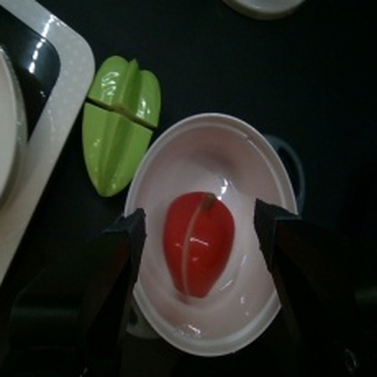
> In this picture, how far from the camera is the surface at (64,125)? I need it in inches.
around 6.6 in
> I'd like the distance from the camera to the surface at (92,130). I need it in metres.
around 0.173 m
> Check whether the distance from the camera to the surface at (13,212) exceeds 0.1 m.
yes
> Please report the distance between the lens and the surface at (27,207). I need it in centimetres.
around 16.3 cm
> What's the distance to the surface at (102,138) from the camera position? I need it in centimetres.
around 17.3 cm
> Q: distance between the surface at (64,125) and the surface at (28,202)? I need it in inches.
around 1.7 in
